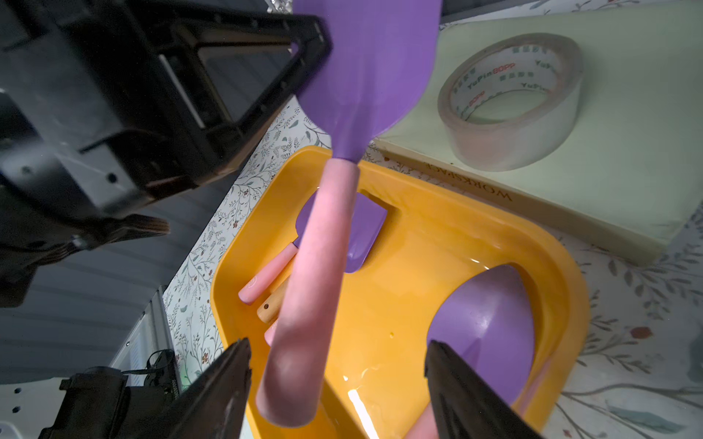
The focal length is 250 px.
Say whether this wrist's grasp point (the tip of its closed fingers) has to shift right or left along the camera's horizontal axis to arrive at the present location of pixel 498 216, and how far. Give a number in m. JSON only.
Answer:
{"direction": "right", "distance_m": 0.108}

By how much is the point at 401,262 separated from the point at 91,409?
1.388 feet

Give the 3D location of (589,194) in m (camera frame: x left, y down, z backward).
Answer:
(-0.172, -0.013, -0.170)

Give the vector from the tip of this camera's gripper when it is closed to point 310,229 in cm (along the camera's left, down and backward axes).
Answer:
(1.4, -4.5, -1.2)

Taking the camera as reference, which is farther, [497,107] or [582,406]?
[497,107]

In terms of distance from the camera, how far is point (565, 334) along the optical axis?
133mm

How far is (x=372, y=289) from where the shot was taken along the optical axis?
0.906 feet

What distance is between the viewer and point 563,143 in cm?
19.1

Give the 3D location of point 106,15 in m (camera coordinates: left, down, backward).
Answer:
(0.068, -0.054, -0.071)

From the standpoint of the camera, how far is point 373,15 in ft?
0.350

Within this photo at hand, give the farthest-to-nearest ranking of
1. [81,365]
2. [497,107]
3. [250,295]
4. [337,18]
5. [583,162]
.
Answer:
[81,365]
[250,295]
[497,107]
[583,162]
[337,18]

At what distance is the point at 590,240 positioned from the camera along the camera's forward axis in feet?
0.612

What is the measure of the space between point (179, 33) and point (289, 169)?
28.5 centimetres

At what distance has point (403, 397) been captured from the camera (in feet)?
0.710

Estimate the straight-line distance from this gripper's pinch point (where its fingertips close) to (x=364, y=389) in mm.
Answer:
179

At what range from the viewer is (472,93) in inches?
9.24

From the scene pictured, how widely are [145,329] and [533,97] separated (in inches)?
30.10

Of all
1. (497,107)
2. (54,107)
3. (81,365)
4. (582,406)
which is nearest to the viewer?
(54,107)

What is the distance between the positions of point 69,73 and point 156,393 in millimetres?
477

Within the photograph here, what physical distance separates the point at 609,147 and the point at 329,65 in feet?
0.667

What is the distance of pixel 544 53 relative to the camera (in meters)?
0.199

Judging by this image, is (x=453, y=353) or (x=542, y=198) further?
(x=542, y=198)

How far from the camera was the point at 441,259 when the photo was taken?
0.247 metres

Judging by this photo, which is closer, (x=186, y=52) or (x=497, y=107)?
(x=186, y=52)

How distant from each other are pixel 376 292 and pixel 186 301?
1.417 ft

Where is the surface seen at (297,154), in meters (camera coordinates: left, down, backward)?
(0.064, -0.083, -0.361)

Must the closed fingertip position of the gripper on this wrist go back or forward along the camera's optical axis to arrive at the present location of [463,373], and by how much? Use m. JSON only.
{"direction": "back", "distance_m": 0.018}
